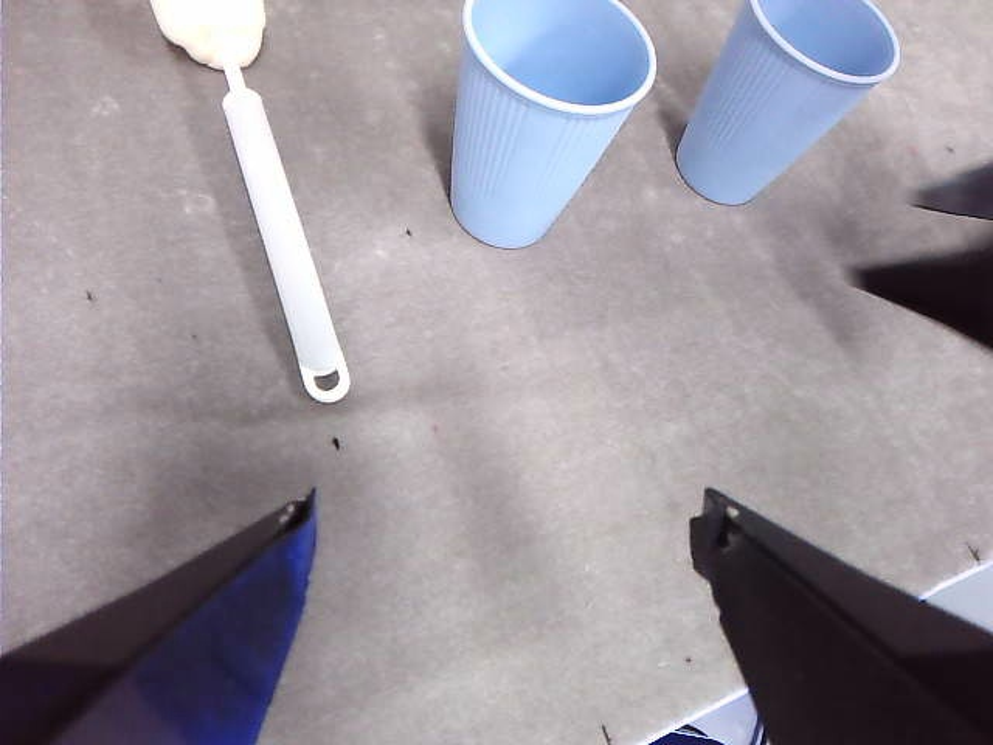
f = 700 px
Estimate the left/right move needed to align the gripper with the brush seen at column 278, row 232. [cm] No need to be exact. Answer: left by 10 cm
how far is the brush seen at column 278, row 232 in front of gripper along the direction its pointing
[cm] No need to be exact. Answer: roughly 21 cm
In the camera on the hand, the brush seen at column 278, row 232 is how much up or down from the gripper center line? [cm] No need to be exact. Answer: up by 2 cm
